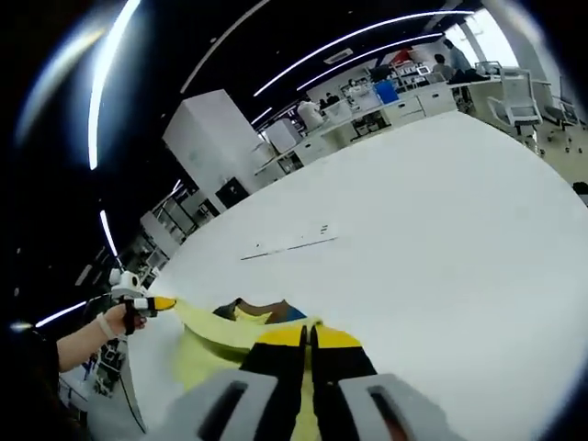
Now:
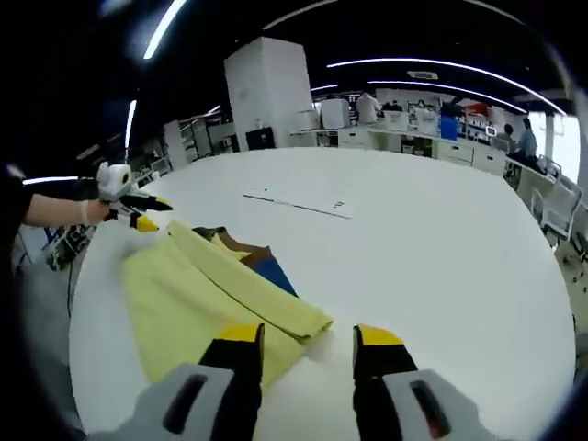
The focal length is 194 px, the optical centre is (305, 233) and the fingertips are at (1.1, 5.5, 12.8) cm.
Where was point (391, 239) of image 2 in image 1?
[384, 238]
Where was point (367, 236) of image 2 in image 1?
[361, 247]
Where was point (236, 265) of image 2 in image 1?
[265, 328]
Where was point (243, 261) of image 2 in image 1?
[269, 321]
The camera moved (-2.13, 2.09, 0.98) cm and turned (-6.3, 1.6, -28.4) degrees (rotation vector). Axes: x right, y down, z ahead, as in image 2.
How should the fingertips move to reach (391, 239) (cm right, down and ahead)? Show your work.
In image 1: (384, 238)
Lens distortion: too large to triangulate
Depth ≈ 24.5 cm
Right of the camera ≈ 11.7 cm
Down from the camera ≈ 0.7 cm
Offset = (right, down, depth) - fingertips = (11.7, 0.7, 24.5) - (1.1, 5.5, 12.8) = (10.6, -4.8, 11.7) cm
Between the fingers? no
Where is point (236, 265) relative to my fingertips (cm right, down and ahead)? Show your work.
In image 1: (265, 328)
Lens distortion: too large to triangulate
Depth ≈ 22.2 cm
Right of the camera ≈ -8.3 cm
Down from the camera ≈ 3.8 cm
Offset = (right, down, depth) - fingertips = (-8.3, 3.8, 22.2) - (1.1, 5.5, 12.8) = (-9.4, -1.7, 9.4) cm
Between the fingers? no
